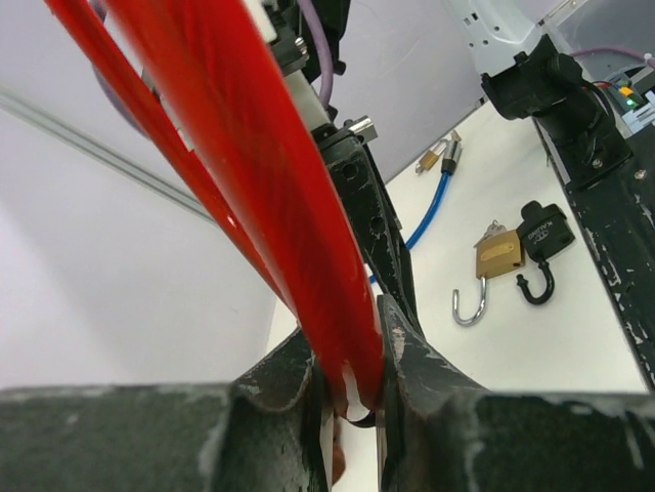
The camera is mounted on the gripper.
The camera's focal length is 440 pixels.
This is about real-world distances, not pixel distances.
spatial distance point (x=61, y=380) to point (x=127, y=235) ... 32.6 cm.
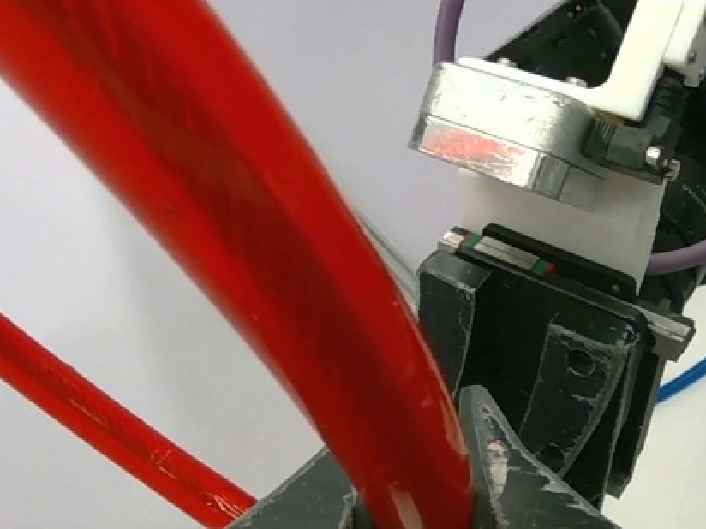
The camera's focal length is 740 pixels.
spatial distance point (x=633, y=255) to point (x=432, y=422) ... 14.3 cm.
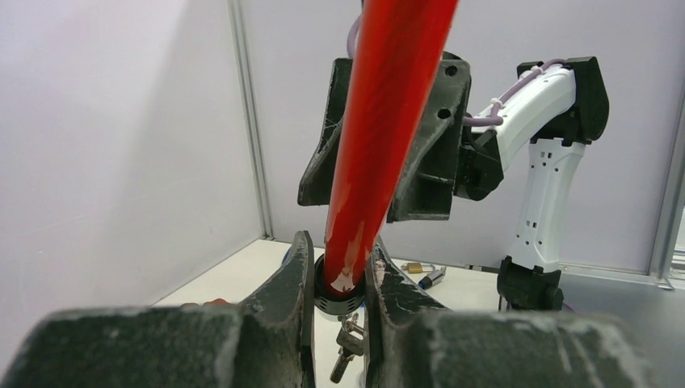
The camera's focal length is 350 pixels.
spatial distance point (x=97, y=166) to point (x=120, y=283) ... 25.1 cm.
